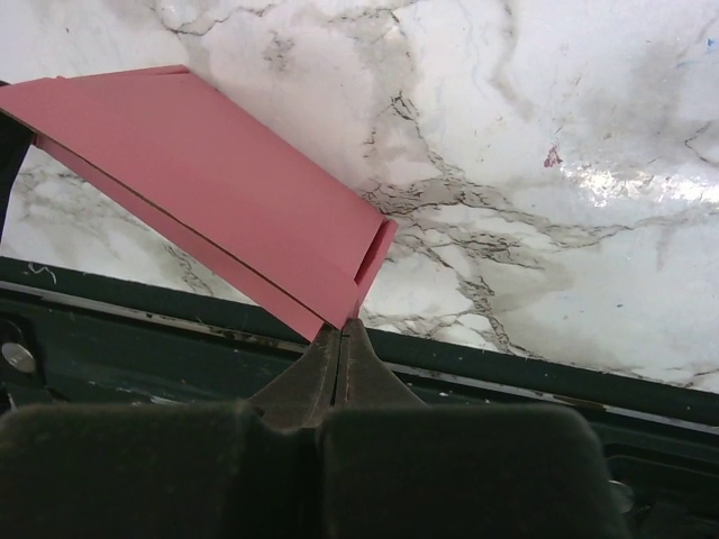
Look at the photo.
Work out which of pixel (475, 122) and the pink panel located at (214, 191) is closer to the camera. The pink panel located at (214, 191)
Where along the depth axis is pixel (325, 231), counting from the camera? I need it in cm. 16.8 cm
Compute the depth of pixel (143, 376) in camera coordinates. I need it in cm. 32.8 cm
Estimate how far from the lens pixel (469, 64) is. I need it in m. 0.181 m
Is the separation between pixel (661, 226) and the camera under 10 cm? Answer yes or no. No
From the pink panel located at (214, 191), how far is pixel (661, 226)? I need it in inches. 7.3 in
